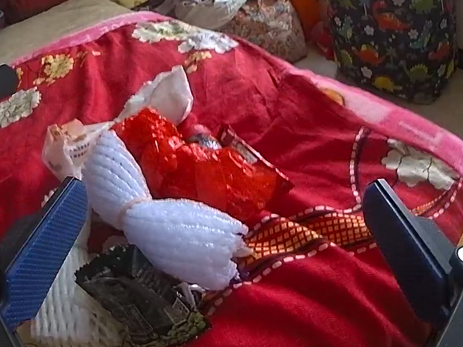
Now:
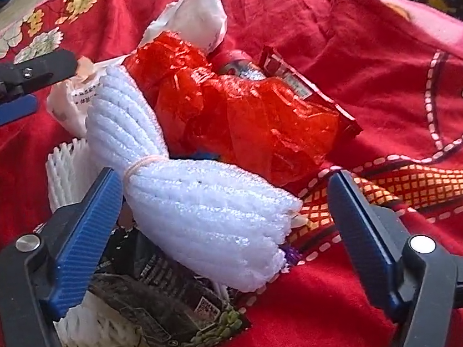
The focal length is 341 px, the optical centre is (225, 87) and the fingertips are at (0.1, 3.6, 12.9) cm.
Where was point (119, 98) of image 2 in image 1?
[114, 155]
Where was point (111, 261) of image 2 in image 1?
[112, 268]
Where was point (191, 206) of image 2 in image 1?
[175, 225]
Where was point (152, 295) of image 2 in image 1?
[142, 293]
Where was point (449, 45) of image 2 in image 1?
[373, 123]
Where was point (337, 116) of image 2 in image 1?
[276, 176]
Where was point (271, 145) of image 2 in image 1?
[226, 195]
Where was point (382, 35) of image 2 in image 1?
[318, 116]
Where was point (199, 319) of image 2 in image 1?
[175, 315]
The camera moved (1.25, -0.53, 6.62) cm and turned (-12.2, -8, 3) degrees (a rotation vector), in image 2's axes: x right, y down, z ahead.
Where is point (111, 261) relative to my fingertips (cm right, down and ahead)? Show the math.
Same point in image 1: (112, 268)
Lens distortion: too large to triangulate
Depth by eye ≈ 12.0 cm
Right of the camera ≈ -4.6 cm
Down from the camera ≈ 7.1 cm
Offset = (right, down, depth) − fingertips = (-4.6, 7.1, 12.0) − (0.1, 3.6, 12.9) = (-4.7, 3.5, -0.9) cm
Between the fingers? no
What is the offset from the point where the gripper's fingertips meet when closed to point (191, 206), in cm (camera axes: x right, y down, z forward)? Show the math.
Same point in image 1: (175, 225)
Lens distortion: too large to triangulate
Depth by eye ≈ 11.4 cm
Right of the camera ≈ -1.2 cm
Down from the camera ≈ 4.2 cm
Offset = (right, down, depth) − fingertips = (-1.2, 4.2, 11.4) − (0.1, 3.6, 12.9) = (-1.3, 0.6, -1.5) cm
Between the fingers? yes
